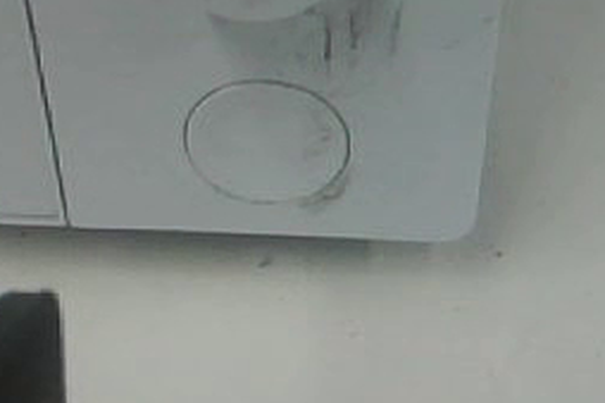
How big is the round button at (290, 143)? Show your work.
Actual size ≈ 3.5 cm
Edge pixels: (186, 143), (348, 143)
Size in pixels = 348 − 186 = 162 px
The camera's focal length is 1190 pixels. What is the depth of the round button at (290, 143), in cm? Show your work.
Depth = focal length × actual size / size in pixels = 1190 × 3.5 / 162 = 25.7 cm
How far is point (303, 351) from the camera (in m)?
0.27
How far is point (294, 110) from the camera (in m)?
0.25
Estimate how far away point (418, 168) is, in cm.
25.9
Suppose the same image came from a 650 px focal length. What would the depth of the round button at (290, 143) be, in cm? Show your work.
Depth = focal length × actual size / size in pixels = 650 × 3.5 / 162 = 14.0 cm
